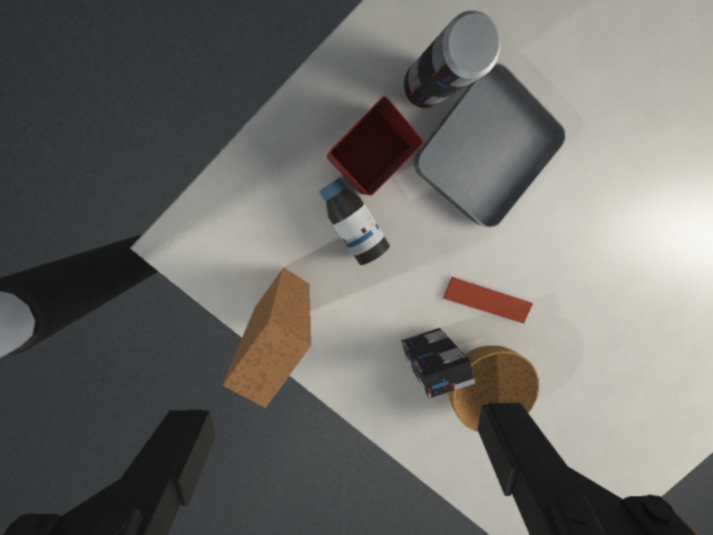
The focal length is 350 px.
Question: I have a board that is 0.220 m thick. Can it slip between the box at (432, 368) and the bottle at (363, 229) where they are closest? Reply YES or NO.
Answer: NO

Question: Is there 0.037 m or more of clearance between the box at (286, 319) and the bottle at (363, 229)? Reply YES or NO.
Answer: YES

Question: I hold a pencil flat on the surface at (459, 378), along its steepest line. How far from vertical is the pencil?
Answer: 90°

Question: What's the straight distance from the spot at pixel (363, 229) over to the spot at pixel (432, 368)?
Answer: 0.184 m

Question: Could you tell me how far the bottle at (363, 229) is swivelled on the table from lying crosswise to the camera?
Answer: 57°

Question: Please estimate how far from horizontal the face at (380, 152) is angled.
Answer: 0°

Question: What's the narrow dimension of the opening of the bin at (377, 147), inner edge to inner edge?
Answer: 0.063 m

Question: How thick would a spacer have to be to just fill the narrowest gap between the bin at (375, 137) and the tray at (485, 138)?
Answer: 0.013 m

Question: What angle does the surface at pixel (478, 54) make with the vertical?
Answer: 90°

